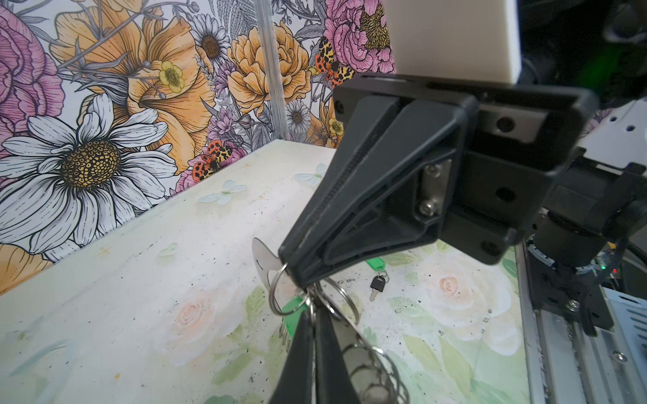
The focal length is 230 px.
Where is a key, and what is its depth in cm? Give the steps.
Location: (378, 282)
Endpoints: (371, 301), (381, 275)
Size in pixels = sqrt((381 - 371)^2 + (301 - 275)^2) = 28 px
True size ≈ 4.0 cm
Distance from the camera = focal length * true size / size in pixels = 230 * 4.0 / 28 = 32.9 cm
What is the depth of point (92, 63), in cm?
44.5
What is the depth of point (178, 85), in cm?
58.4
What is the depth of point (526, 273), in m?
0.327
